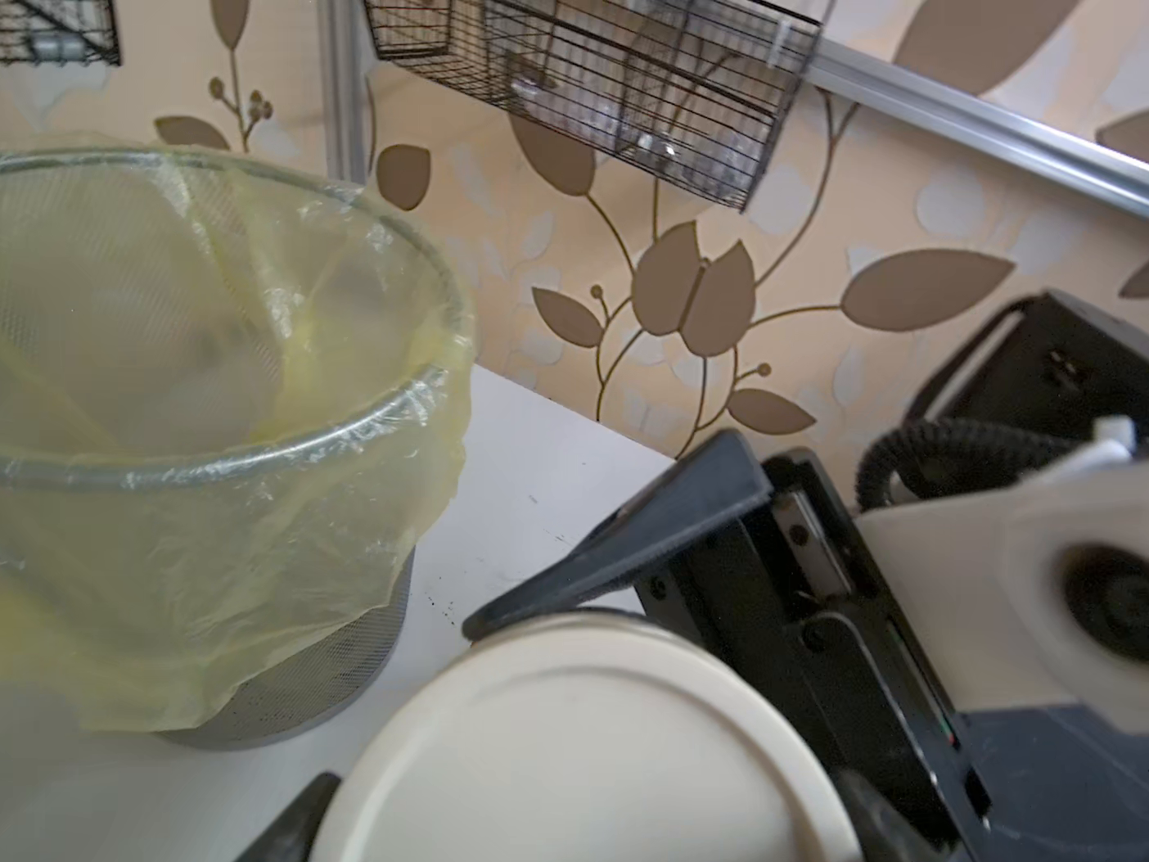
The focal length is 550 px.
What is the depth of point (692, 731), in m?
0.081
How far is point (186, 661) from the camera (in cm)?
23.4
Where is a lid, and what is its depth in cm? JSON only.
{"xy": [586, 816], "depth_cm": 8.0}
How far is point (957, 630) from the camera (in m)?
0.131
